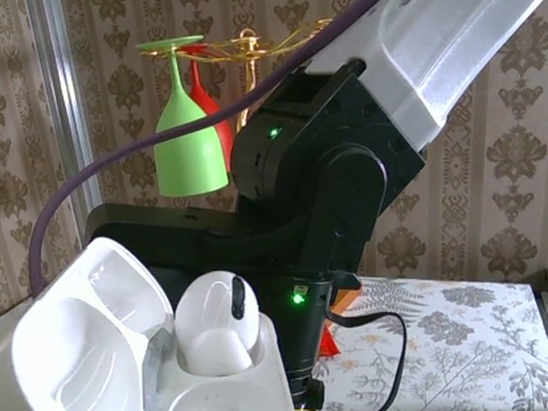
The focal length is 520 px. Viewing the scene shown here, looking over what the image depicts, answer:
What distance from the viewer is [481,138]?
70.7 cm

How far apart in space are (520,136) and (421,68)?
51.5cm

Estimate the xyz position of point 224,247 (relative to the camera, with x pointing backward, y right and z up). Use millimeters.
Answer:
(-226, -22, -19)

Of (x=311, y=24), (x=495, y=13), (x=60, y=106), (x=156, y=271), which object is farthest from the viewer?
(x=60, y=106)

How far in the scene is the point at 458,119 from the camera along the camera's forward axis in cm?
70.8

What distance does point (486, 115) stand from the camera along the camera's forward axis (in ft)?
2.291

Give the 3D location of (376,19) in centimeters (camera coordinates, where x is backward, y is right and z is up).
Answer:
(-25.0, 4.6, 8.5)

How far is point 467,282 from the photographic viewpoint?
2.305 ft

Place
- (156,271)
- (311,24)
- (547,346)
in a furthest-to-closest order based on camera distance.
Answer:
(311,24) > (547,346) > (156,271)

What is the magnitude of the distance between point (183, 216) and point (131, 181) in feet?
2.205

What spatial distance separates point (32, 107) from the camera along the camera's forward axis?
0.808m

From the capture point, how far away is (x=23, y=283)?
775mm

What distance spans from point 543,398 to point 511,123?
35.8 centimetres

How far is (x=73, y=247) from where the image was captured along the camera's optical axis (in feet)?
2.936

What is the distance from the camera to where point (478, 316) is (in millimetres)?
618

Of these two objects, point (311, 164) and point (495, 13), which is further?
point (495, 13)

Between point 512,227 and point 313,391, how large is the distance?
555mm

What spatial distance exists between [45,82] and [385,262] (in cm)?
61.7

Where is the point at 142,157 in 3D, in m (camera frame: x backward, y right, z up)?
(-0.865, -0.223, 0.080)

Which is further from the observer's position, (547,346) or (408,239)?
(408,239)

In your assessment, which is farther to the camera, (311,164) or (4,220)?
(4,220)

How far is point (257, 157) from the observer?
24.5cm

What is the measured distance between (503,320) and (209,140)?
392mm
